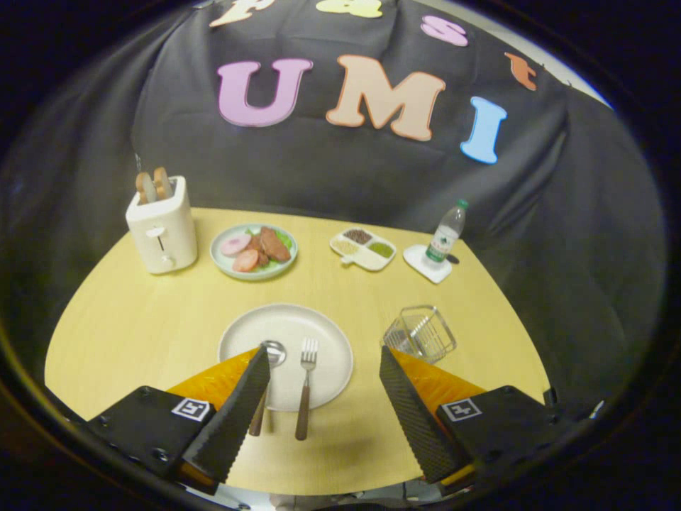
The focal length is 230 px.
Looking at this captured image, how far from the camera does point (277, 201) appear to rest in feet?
2.544

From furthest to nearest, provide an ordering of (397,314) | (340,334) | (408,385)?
1. (397,314)
2. (340,334)
3. (408,385)

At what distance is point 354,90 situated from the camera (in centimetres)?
53.4

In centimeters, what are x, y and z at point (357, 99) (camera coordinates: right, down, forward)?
(5.9, -55.0, 56.0)

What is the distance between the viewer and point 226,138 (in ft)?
1.985

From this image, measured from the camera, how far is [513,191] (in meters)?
0.733

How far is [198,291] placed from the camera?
15.56 inches

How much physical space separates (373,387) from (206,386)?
0.293 m

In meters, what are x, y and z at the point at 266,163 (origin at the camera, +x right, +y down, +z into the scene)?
(-0.240, -0.350, 0.685)

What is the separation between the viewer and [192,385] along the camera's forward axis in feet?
0.255

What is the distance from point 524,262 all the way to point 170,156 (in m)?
1.549

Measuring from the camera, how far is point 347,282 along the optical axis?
511 mm

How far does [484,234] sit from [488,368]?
0.709 meters

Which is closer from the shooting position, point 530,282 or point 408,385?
point 408,385

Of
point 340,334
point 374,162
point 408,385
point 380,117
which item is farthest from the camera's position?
point 374,162

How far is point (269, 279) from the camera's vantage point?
1.541ft

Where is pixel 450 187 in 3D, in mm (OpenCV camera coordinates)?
(402, -289, 749)

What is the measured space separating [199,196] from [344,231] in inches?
22.20

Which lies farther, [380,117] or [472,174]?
[472,174]

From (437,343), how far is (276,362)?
0.277m

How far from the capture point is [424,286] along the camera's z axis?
0.546 m

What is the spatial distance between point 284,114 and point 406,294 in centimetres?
68.2
